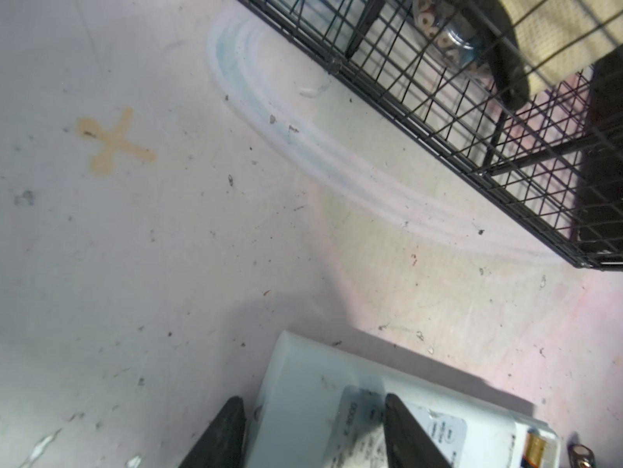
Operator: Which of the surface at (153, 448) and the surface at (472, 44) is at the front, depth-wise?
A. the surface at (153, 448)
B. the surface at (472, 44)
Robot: A
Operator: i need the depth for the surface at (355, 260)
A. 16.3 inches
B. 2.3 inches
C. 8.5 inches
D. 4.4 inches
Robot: D
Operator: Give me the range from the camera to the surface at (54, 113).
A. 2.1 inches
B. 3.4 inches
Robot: B
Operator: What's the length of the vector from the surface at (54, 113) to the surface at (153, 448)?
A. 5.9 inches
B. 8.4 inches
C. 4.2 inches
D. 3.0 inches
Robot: C
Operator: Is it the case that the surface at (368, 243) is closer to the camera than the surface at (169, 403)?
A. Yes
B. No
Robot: B
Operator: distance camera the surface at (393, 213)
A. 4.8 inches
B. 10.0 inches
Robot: A
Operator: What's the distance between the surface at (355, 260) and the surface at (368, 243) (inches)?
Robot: 0.4 inches
